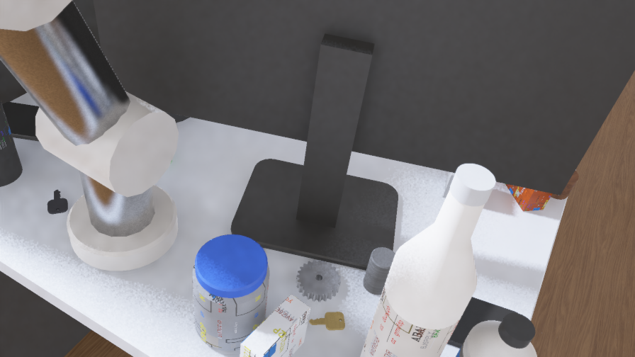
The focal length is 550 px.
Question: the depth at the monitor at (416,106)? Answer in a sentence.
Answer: The monitor at (416,106) is at a depth of 63.4 cm.

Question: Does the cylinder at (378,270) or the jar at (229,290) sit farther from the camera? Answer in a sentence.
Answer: Looking at the cylinder at (378,270) and the jar at (229,290), the one further back is the cylinder.

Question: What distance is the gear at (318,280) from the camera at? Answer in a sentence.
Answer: The gear at (318,280) sits 68.3 cm from the camera.

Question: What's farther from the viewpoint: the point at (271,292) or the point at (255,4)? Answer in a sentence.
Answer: Of the point at (271,292) and the point at (255,4), the more distant from the viewpoint is the point at (271,292).

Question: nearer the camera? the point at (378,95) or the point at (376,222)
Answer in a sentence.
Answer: Between the point at (378,95) and the point at (376,222), the lens is nearest to the point at (378,95).

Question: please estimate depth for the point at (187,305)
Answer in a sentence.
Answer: From the viewpoint of this photo, the point at (187,305) is 64.9 cm away.

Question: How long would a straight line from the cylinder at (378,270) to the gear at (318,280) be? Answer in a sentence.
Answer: The actual distance between the cylinder at (378,270) and the gear at (318,280) is close to 7.7 cm.

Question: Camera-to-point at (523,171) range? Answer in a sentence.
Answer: The point at (523,171) appears at a camera distance of 66.8 cm.

